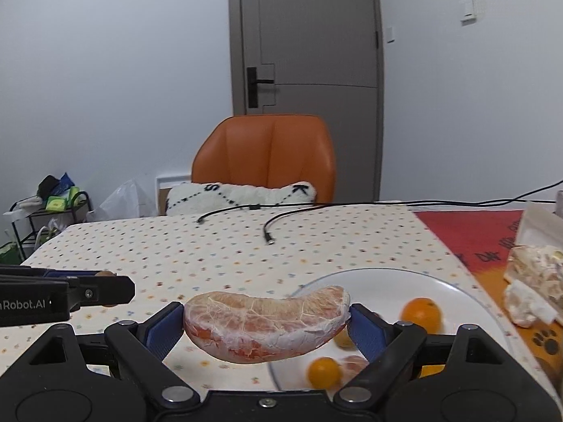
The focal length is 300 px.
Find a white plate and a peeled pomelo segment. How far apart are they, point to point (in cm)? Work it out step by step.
White plate: pixel (383, 291), depth ≈ 28.8 cm
Peeled pomelo segment: pixel (237, 328), depth ≈ 11.9 cm
Offset across the image ≈ 13.1 cm
Depth offset = 28.8 - 11.9 = 16.9 cm
Total distance = sqrt(offset across the image^2 + depth offset^2) = sqrt(13.1^2 + 16.9^2) = 21.4 cm
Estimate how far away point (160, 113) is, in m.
1.574
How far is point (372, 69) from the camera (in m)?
1.510
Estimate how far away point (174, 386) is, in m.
0.059
